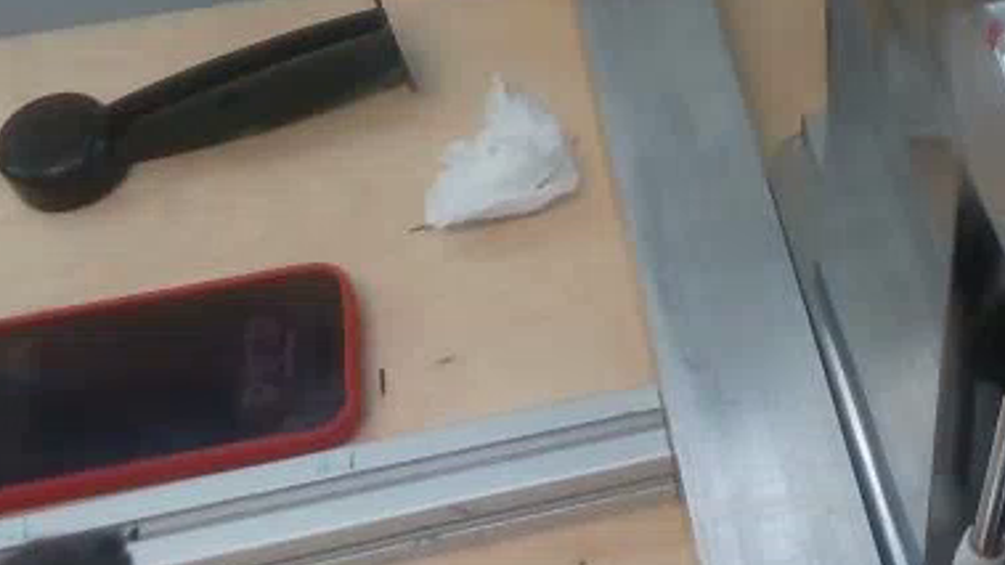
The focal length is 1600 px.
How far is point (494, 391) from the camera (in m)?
0.564
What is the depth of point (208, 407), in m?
0.546
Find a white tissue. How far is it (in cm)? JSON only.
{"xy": [513, 168], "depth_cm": 60.0}
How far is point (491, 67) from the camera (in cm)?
66.4
